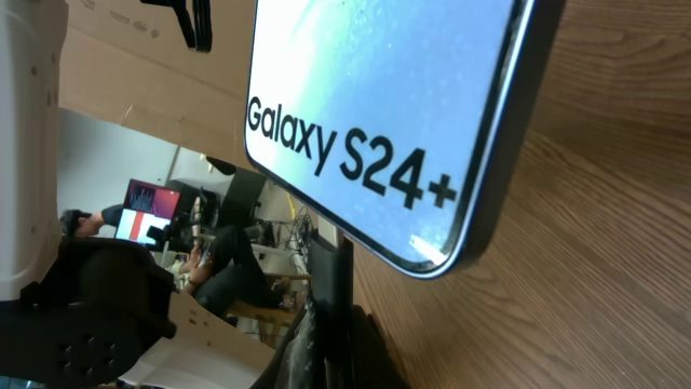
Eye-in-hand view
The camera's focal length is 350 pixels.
From this vantage point, how far off is the spot at pixel x=427, y=85? About 47 millimeters
Now find how far the phone at x=377, y=108 is from the spot at pixel x=164, y=346. About 274 millimeters
Is the spot at pixel x=153, y=319 nearer to the camera than the phone at x=377, y=108, or the other way round? The phone at x=377, y=108
Distance to the spot at pixel x=164, y=346 exceeds distance to the spot at pixel x=43, y=121 by how much? About 66 millimeters
how far away is the spot at pixel x=153, y=319 from the spot at pixel x=43, y=121 About 145 millimeters
delta depth the spot at pixel x=327, y=83 vs the spot at pixel x=514, y=74? About 26 millimeters
what is distance of the spot at pixel x=462, y=323 to the camera About 428 millimeters
Distance between the spot at pixel x=462, y=323 and the spot at pixel x=327, y=83 please About 432 millimeters
